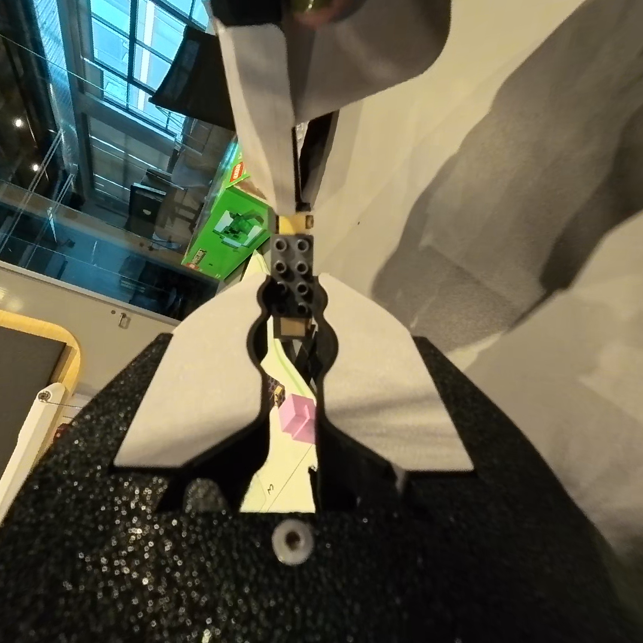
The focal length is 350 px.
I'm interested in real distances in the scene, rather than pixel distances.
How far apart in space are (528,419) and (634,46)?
130 millimetres

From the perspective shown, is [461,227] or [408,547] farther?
[461,227]

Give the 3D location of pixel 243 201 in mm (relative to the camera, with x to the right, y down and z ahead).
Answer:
(-87, -131, 362)

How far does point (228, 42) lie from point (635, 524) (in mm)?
146

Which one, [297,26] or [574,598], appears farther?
[297,26]

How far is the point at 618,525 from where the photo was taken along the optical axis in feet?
0.299

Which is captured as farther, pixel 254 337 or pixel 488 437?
pixel 254 337

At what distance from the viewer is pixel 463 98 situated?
189mm

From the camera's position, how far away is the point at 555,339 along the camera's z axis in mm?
115

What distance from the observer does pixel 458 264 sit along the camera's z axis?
156 millimetres

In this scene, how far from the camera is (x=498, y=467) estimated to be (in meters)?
0.069

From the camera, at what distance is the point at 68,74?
12.086 feet

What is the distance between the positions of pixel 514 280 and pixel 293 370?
13.5 cm

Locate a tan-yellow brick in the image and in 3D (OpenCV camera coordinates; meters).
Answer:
(294,221), at (-0.011, -0.037, 0.123)

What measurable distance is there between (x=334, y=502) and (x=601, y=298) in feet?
0.420

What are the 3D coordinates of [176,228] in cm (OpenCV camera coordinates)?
(-181.5, -115.8, 404.0)

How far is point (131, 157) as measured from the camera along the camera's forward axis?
14.848 ft

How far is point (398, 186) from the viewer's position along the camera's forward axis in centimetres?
21.6
